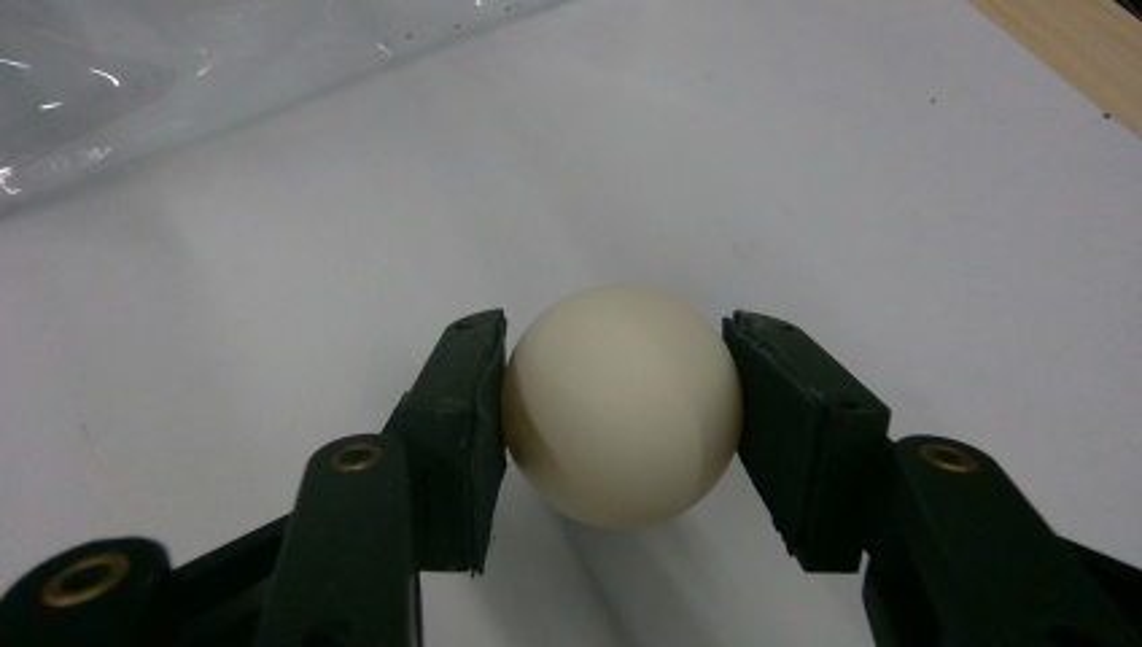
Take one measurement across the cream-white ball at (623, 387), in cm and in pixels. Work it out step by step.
Real span ≈ 3.4 cm
Endpoints: (623, 287), (623, 527)
Span in the image = 527 - 287 = 240 px
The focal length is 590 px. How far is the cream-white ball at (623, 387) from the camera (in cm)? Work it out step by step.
Depth = focal length * real span / span in the image = 590 * 3.4 / 240 = 8.4 cm
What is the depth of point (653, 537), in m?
0.124
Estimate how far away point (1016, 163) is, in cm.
17.7
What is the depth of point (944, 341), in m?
0.149
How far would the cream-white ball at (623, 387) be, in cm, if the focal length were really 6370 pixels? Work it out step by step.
Depth = focal length * real span / span in the image = 6370 * 3.4 / 240 = 90.2 cm
